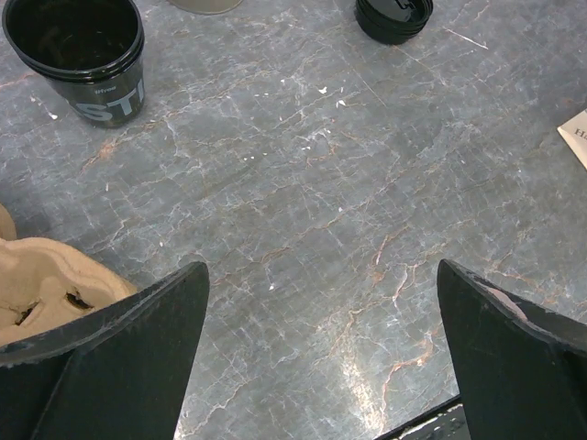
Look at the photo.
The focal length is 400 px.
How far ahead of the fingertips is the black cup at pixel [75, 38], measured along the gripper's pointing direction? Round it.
Estimated 25 centimetres.
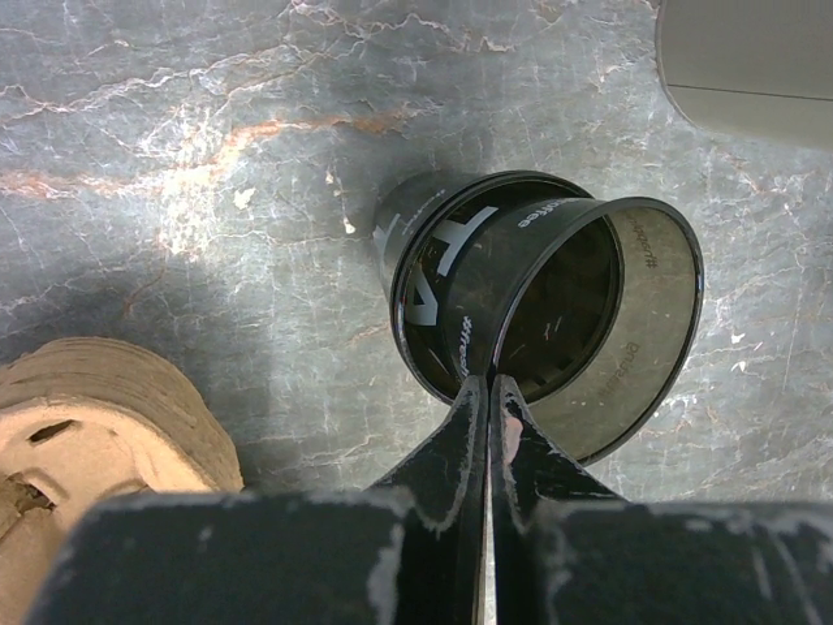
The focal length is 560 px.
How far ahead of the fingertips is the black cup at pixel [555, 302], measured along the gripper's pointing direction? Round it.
Estimated 5 centimetres.
